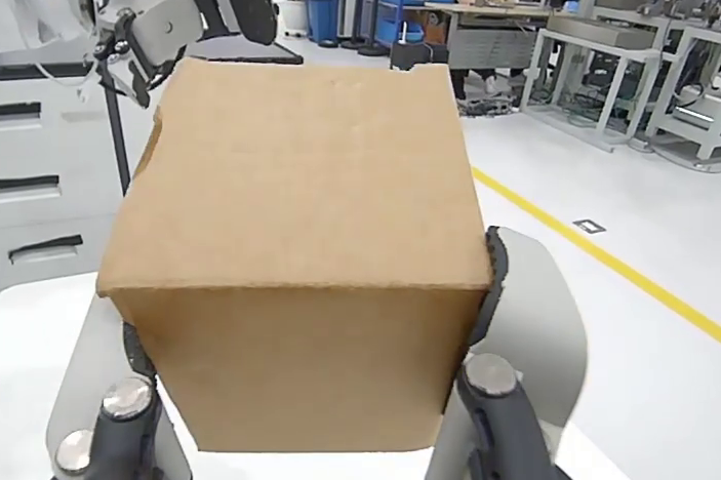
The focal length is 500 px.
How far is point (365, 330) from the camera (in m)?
0.105
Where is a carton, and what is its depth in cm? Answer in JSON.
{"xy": [293, 240], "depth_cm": 10.1}
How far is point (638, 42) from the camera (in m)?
3.190
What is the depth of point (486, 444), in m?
0.081
